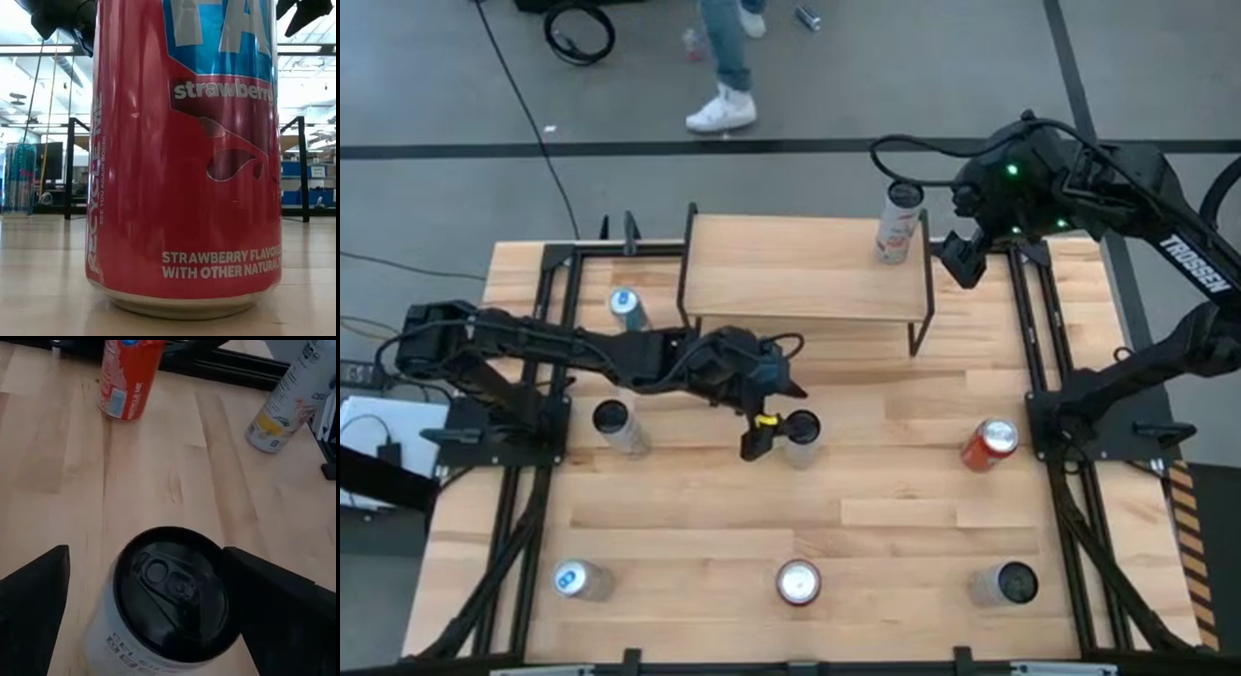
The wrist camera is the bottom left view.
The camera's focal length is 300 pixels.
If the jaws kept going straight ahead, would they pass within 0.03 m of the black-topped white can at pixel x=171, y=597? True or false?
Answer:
true
